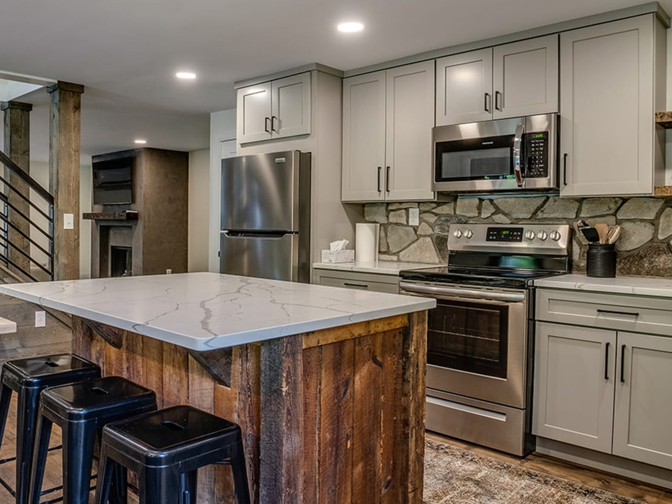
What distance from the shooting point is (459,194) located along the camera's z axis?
395cm

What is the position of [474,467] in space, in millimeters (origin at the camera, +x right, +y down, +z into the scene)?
(684, 1069, 2913)

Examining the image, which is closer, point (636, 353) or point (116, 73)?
point (636, 353)

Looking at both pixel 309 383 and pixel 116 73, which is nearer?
pixel 309 383

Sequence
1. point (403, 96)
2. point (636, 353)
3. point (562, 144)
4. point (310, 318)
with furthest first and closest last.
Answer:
1. point (403, 96)
2. point (562, 144)
3. point (636, 353)
4. point (310, 318)

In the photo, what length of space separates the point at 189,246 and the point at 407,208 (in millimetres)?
5580

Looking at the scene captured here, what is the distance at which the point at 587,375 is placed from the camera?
9.52 ft

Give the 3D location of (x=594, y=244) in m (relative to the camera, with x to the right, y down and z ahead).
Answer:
(1.40, -0.04, 3.22)

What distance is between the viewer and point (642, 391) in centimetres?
276

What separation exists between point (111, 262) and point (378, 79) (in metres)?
6.82

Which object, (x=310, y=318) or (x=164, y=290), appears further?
(x=164, y=290)

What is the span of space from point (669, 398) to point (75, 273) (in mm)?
4176

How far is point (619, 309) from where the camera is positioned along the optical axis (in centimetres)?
281

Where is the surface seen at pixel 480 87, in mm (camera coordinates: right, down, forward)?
(865, -995, 3578)

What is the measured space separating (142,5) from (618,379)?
3.01 meters

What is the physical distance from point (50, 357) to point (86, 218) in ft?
25.3

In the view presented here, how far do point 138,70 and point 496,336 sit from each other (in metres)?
3.15

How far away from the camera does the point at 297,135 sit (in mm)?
4207

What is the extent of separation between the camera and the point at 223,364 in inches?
70.7

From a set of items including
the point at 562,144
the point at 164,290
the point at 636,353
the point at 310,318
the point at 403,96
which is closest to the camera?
the point at 310,318

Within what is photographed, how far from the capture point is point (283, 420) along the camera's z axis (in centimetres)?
165

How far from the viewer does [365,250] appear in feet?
14.1

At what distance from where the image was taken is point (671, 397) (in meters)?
2.69
